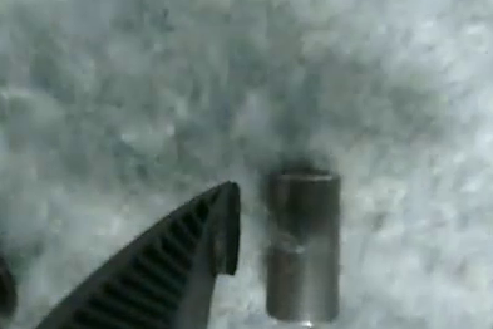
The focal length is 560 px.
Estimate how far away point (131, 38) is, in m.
0.14
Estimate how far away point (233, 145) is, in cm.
14.4
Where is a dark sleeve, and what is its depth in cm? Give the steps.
Location: (302, 244)
Endpoints: (269, 245), (339, 246)
Span in the image = √((339 - 269)² + (246 - 245)²) = 70 px
Actual span ≈ 1.7 cm
Depth = focal length × actual span / span in the image = 560 × 1.7 / 70 = 13.6 cm
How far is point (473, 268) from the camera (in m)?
0.14
